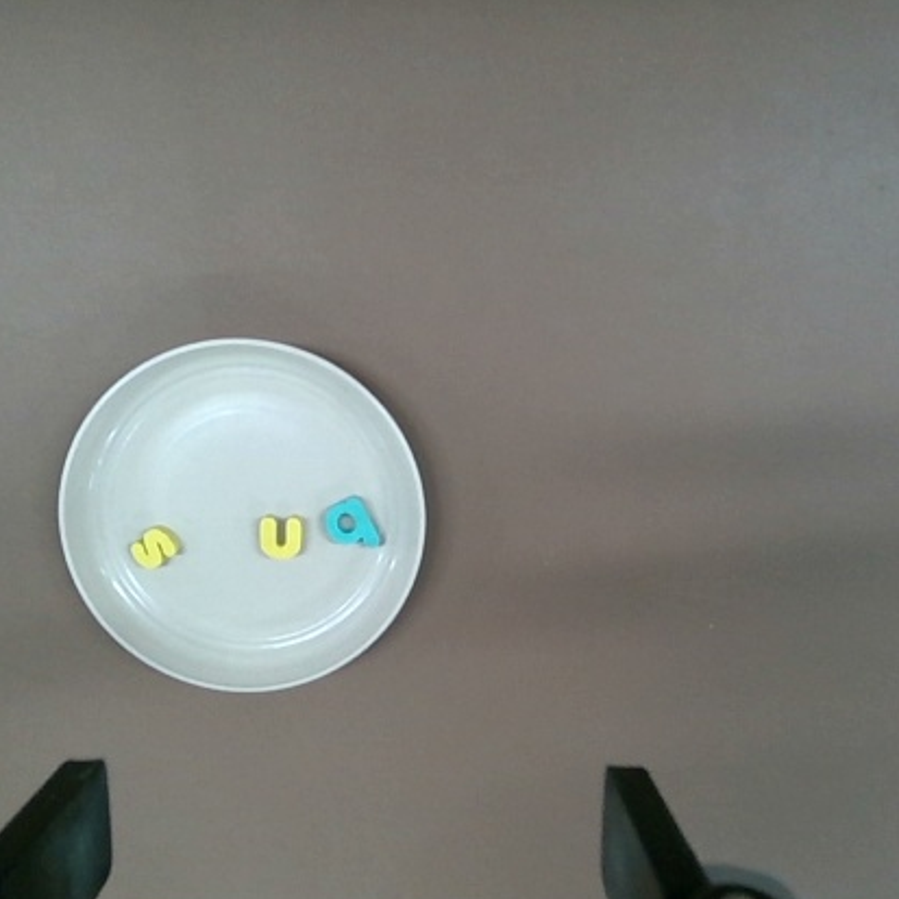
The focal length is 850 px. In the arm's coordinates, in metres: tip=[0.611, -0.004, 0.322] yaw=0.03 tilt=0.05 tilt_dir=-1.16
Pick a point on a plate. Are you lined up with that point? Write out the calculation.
Plate: pixel (242, 490)
Where the gripper would land: (383, 492)
Error right in the picture ~ -0.081 m
Error up in the picture ~ 0.002 m
Picture right, in the arm's axes = (cos(yaw), sin(yaw)) = (cos(0.03), sin(0.03)) = (1.000, 0.030)
Picture up, in the arm's axes = (-sin(yaw), cos(yaw)) = (-0.030, 1.000)
Move = error right * picture right + error up * picture up = -0.081 * (1.000, 0.030) + 0.002 * (-0.030, 1.000) = (-0.081, 0.000) m
New position = tip + move = (0.611, -0.004) + (-0.081, 0.000) = (0.530, -0.004) m
Distance to move = sqrt((-0.081)**2 + 0.000**2) = 0.081 m
Lined up (within 0.02 m)? 0.081 >= 0.02, so no
